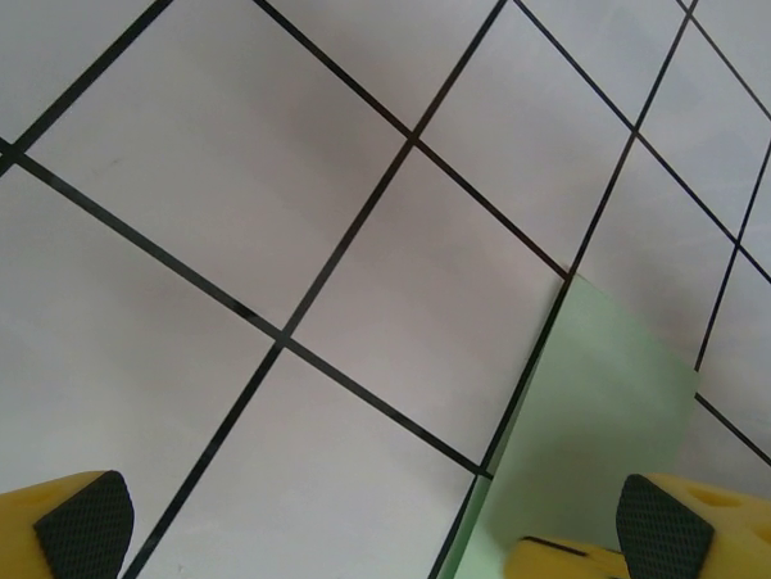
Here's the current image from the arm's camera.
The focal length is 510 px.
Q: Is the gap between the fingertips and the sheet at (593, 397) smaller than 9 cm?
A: No
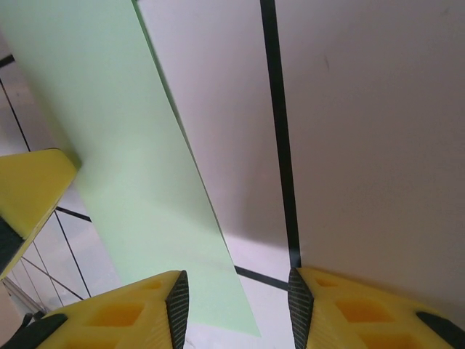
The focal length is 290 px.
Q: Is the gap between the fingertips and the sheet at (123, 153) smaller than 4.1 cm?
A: No
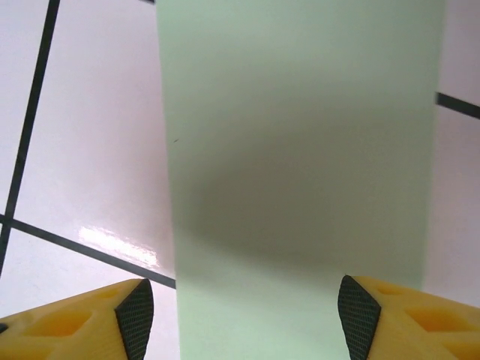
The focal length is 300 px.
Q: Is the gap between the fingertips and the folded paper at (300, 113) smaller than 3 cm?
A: No
